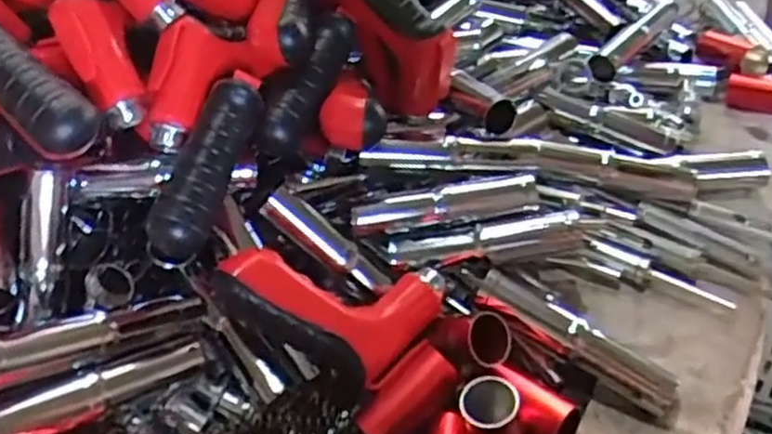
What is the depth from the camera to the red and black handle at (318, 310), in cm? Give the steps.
Edges: (219, 263), (409, 346)
Physical size across the view ≈ 12.0 cm
Size in pixels = √((409 − 219)² + (346 − 263)²) = 207 px
Focal length ≈ 730 px
Depth = focal length × physical size ÷ size in pixels = 730 × 12.0 ÷ 207 = 42.3 cm
